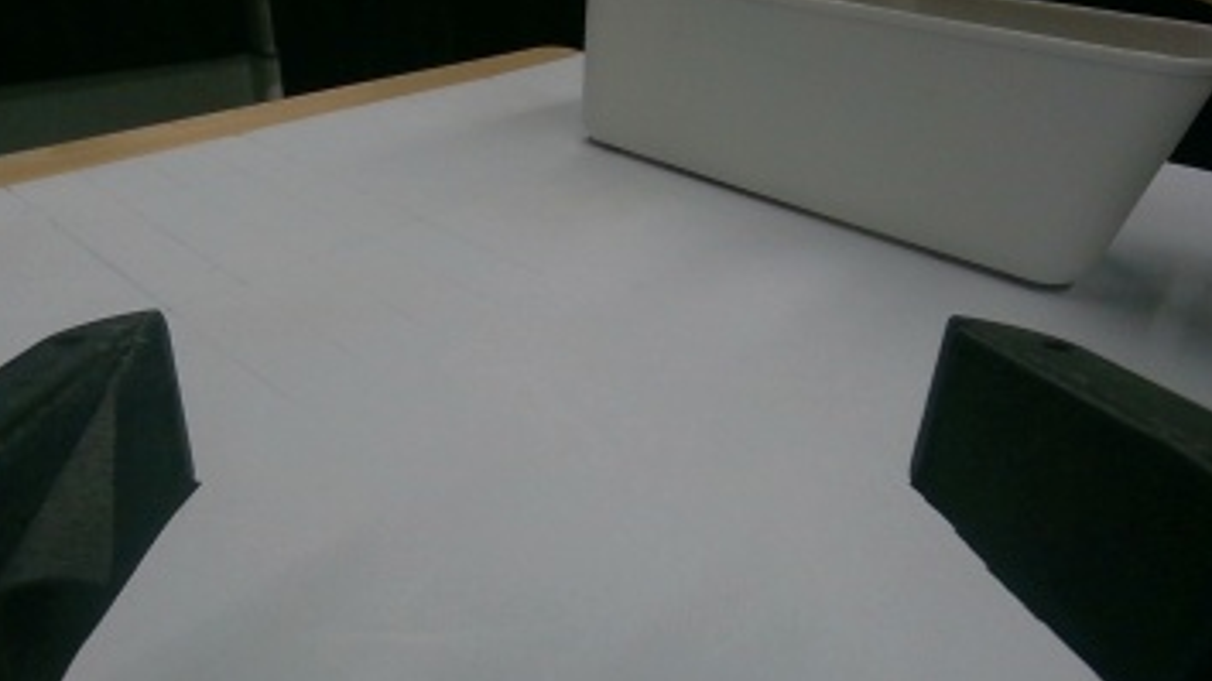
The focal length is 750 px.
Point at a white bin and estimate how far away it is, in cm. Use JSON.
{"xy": [898, 131], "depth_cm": 32.0}
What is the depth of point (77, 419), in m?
0.067
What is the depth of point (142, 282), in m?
0.283
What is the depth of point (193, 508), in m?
0.193
